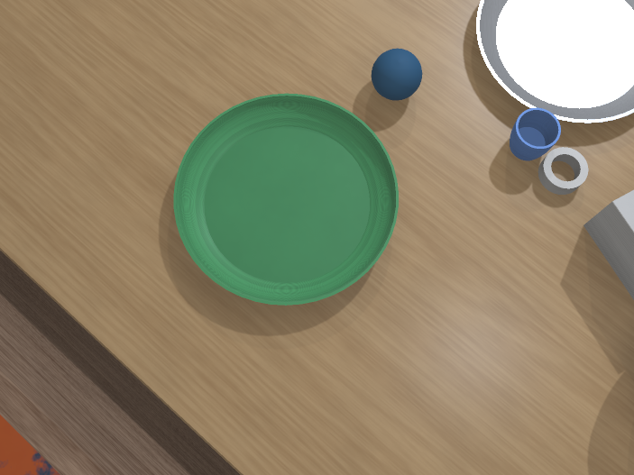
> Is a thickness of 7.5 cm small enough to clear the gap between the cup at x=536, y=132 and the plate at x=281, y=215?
yes
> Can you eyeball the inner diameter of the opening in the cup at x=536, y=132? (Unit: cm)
4.3
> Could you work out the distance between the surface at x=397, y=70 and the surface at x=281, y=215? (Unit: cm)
20.0
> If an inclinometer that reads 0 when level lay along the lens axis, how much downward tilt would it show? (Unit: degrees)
73
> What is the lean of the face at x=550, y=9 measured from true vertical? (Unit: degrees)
90
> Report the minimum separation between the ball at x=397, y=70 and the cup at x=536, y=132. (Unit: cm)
11.2
